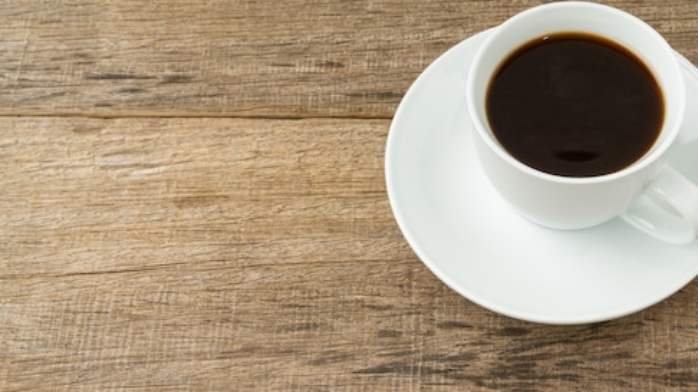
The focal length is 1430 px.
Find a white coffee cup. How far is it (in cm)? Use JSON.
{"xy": [608, 191], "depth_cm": 55.0}
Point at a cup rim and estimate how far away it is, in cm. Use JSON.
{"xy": [599, 178], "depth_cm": 54.2}
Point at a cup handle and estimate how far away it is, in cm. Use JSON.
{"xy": [671, 208], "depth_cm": 57.4}
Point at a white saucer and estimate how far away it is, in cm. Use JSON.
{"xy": [527, 247], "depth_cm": 58.5}
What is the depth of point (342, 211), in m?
0.63
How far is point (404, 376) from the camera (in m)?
0.60
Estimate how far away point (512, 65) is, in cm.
58.2
